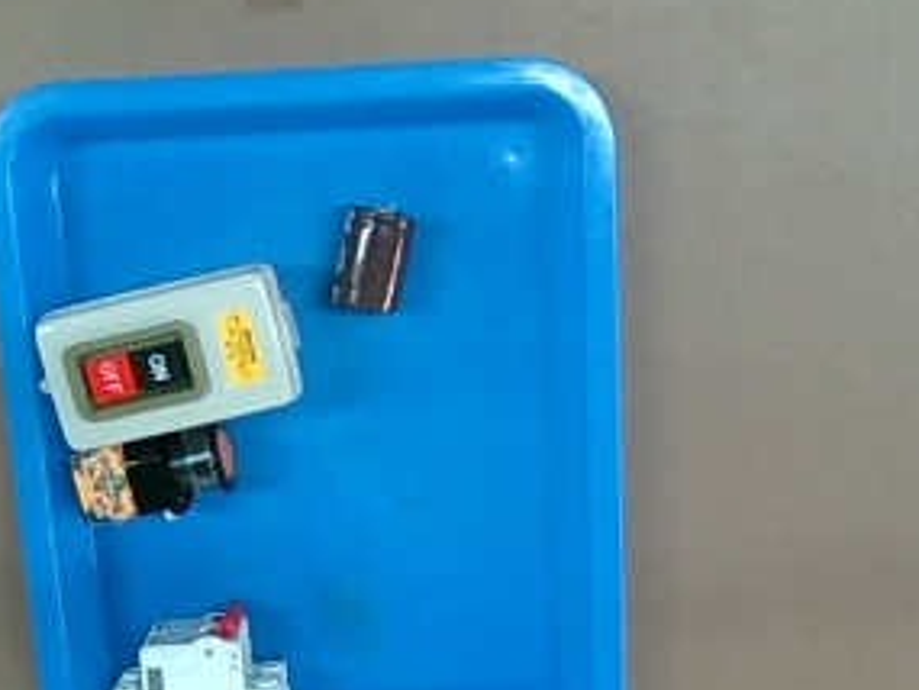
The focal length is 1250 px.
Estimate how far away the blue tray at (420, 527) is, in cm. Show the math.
True size ≈ 26.0 cm
Edge pixels: (15, 458), (617, 425)
Size in the image = √((617 − 15)² + (458 − 425)²) = 603 px
Depth = focal length × true size ÷ size in the image = 1250 × 26.0 ÷ 603 = 53.9 cm
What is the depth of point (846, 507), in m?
0.580
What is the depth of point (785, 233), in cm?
55.2
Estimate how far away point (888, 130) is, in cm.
54.2
